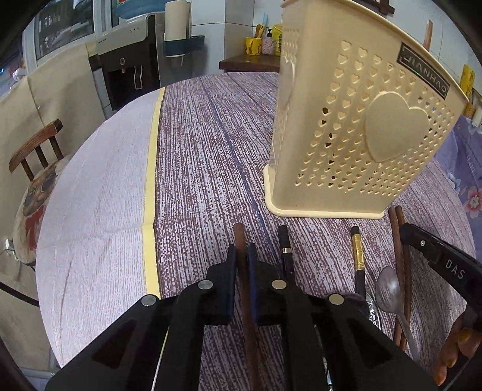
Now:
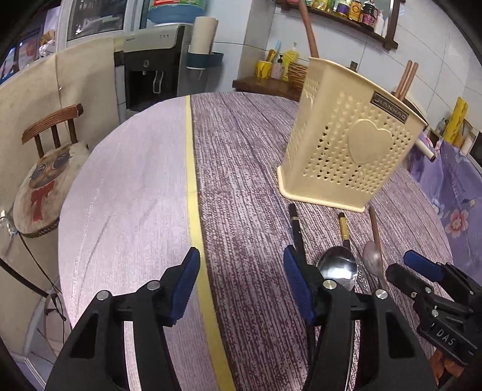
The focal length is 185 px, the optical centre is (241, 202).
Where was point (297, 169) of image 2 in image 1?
[285, 176]
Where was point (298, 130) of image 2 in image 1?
[282, 115]
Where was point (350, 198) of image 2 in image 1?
[366, 204]
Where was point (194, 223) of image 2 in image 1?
[150, 269]
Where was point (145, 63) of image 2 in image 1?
[121, 60]
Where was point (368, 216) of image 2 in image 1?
[388, 222]
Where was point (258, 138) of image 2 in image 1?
[241, 127]
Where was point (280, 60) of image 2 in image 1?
[269, 34]
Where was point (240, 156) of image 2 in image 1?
[214, 158]
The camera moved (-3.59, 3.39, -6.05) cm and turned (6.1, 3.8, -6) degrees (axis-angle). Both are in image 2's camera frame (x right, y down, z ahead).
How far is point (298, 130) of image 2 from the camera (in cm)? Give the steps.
Same point in image 1: (282, 115)
Lens distortion: too large to triangulate
Depth by eye: about 17.8 cm
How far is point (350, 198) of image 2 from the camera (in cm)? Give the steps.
Same point in image 1: (366, 204)
Lens distortion: too large to triangulate
Depth by eye: about 20.7 cm
